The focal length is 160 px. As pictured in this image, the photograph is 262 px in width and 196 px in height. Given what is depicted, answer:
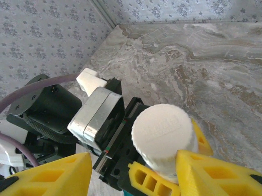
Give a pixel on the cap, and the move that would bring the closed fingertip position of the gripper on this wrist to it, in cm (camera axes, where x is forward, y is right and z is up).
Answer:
(163, 130), offset (1.1, 2.0, 1.4)

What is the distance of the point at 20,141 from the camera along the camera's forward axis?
222 mm

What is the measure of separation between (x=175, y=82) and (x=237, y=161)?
22.6 cm

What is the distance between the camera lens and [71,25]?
28.83 inches

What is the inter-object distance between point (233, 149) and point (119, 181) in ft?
0.78

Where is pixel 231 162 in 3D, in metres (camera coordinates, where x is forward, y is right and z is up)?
(0.275, 0.174, -0.111)

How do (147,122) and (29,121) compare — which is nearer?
(147,122)

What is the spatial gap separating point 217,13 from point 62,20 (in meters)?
0.61

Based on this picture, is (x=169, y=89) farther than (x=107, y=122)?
Yes

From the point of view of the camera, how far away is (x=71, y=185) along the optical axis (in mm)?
66

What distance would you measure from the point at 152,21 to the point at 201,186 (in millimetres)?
697

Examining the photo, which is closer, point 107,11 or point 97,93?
point 97,93

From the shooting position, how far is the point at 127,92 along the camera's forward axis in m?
0.51

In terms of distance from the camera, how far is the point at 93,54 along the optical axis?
77.3 cm

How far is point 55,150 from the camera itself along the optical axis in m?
0.23

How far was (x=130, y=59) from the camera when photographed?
59.2 cm

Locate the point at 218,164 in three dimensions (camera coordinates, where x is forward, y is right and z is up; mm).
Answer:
(72, 39, -30)

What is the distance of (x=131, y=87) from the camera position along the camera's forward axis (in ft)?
1.67
